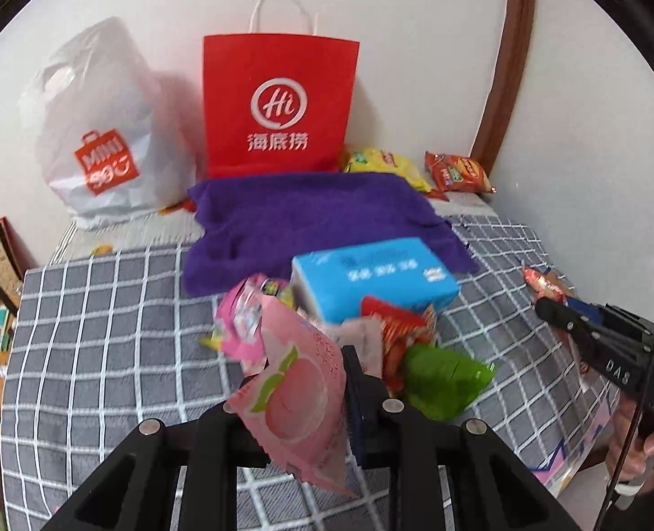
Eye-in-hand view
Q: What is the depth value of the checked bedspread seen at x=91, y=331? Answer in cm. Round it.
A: Around 21 cm.
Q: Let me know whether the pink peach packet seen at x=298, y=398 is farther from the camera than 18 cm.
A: No.
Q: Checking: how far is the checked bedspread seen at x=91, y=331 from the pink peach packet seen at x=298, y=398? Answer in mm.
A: It's about 284 mm.
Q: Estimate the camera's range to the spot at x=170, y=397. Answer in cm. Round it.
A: The spot at x=170, y=397 sits about 19 cm away.
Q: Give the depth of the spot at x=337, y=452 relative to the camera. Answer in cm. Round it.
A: Somewhere near 8 cm.
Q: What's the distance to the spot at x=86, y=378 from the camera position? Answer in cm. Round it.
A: Close to 18 cm.
